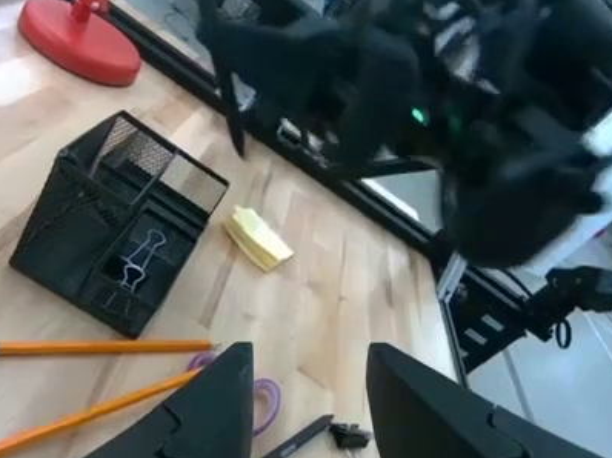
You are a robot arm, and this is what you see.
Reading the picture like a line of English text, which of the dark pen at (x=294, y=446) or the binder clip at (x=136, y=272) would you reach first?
the binder clip
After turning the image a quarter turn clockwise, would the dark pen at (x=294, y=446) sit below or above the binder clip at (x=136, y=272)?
below
